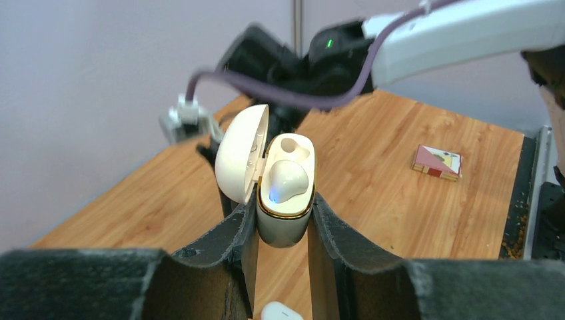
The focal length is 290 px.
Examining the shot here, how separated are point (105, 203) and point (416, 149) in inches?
27.18

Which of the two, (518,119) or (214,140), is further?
(518,119)

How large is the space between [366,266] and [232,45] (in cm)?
29.3

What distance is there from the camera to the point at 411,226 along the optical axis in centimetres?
53.1

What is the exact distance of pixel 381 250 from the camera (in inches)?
3.14

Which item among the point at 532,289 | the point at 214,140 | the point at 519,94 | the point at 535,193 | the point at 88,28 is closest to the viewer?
the point at 532,289

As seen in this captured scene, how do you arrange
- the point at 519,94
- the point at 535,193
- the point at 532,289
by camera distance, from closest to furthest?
the point at 532,289
the point at 535,193
the point at 519,94

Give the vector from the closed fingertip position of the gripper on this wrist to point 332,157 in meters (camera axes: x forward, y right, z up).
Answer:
(0.514, 0.103, 0.031)

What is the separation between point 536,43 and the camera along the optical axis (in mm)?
267

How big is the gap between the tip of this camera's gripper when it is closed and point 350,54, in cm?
19.3

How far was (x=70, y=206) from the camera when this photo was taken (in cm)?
56.6

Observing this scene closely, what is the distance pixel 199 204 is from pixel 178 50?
1.122ft

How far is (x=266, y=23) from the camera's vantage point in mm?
831

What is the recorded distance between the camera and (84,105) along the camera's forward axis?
20.39 inches

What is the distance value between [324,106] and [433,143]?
487mm

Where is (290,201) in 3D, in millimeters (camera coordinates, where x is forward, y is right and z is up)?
(108, 1, -14)

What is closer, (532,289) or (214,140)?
(532,289)

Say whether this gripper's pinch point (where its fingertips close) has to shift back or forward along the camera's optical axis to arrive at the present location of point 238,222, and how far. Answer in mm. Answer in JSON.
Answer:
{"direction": "back", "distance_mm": 48}

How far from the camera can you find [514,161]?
63.4 cm

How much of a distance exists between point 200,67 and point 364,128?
0.432 meters

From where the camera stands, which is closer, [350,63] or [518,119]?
[350,63]

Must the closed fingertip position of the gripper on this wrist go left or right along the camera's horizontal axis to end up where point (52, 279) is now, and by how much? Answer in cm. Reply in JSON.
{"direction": "left", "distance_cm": 2.5}

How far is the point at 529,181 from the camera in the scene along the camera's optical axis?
0.596m

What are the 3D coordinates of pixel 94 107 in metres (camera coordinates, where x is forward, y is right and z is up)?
(0.532, -0.361, 0.104)

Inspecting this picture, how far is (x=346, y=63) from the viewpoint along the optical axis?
0.288 metres

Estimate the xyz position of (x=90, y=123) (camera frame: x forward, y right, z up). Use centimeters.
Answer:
(53.9, -37.1, 7.5)

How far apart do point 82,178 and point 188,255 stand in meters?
0.623
